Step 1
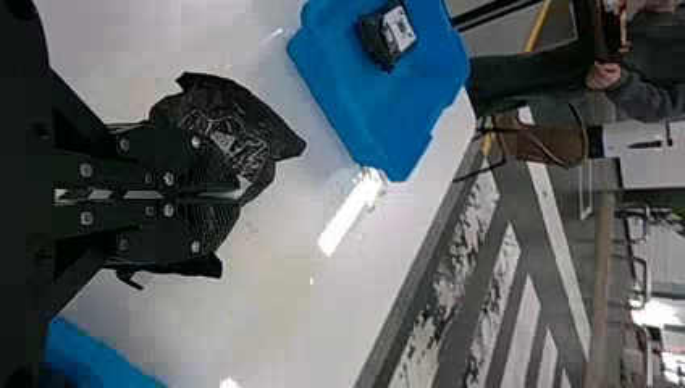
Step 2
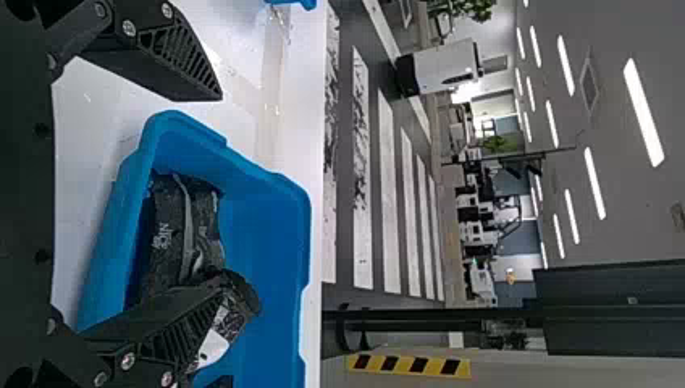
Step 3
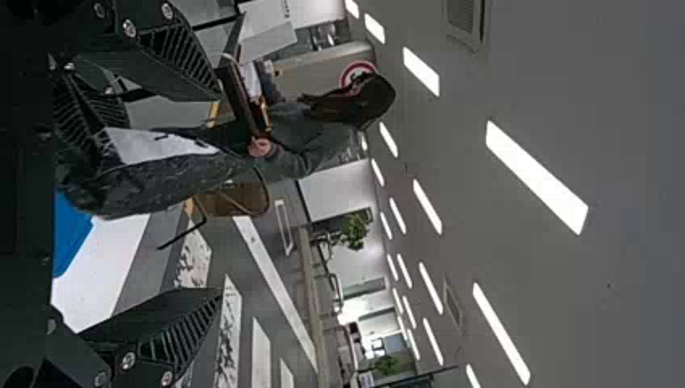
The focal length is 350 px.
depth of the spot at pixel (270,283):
15.9 feet.
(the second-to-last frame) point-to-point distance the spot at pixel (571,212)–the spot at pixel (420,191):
14.7 feet.
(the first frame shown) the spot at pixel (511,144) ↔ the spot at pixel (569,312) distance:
13.1 feet.
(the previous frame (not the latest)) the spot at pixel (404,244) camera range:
13.8 feet.
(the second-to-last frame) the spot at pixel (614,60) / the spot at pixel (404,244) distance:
11.9 feet.
